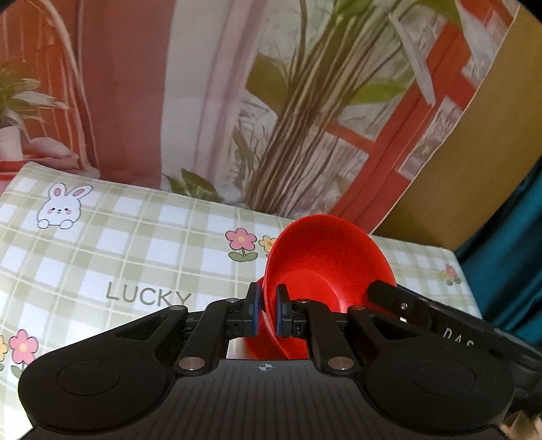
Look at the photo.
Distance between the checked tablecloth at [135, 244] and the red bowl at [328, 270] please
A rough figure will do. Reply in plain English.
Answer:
The distance from the checked tablecloth at [135, 244] to the red bowl at [328, 270] is 22 cm.
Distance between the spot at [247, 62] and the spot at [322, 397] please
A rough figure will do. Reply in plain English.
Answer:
The distance from the spot at [247, 62] to the spot at [322, 397] is 28 cm.
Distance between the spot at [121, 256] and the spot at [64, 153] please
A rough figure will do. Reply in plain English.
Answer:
The distance from the spot at [121, 256] to the spot at [64, 153] is 22 cm.
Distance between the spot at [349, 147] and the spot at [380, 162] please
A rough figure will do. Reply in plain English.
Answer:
The distance from the spot at [349, 147] to the spot at [380, 162] is 6 cm.
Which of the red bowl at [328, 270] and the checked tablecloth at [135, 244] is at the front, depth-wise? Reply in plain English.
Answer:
Of the red bowl at [328, 270] and the checked tablecloth at [135, 244], the camera is closer to the red bowl.
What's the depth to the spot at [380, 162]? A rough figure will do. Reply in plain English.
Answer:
The spot at [380, 162] appears at a camera distance of 33 cm.
